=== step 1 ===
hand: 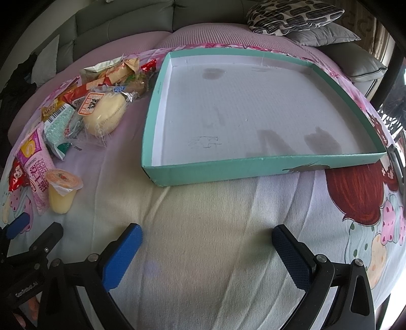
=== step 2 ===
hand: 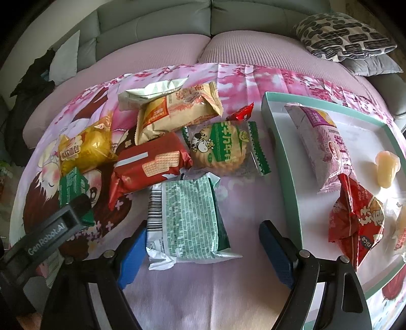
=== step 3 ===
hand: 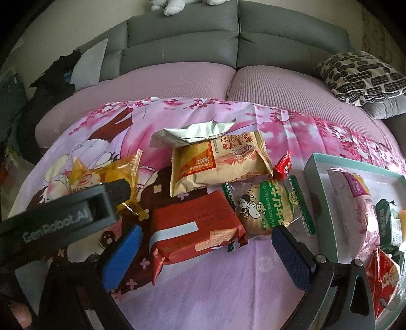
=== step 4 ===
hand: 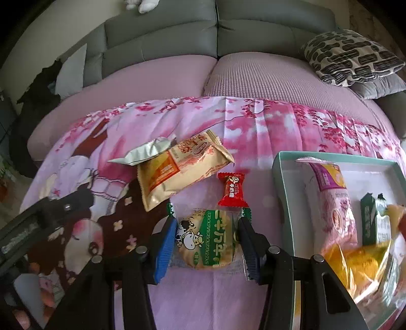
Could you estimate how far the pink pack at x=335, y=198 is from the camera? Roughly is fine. 99 mm.
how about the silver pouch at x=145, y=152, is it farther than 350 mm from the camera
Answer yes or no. No.
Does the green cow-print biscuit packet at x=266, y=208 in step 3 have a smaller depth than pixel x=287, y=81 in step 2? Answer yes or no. Yes.
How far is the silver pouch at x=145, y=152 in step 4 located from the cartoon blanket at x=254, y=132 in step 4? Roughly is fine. 143 mm.
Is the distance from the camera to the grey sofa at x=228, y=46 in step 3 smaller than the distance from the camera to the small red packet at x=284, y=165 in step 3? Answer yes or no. No.
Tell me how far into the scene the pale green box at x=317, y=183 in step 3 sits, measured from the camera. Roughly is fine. 123 mm.
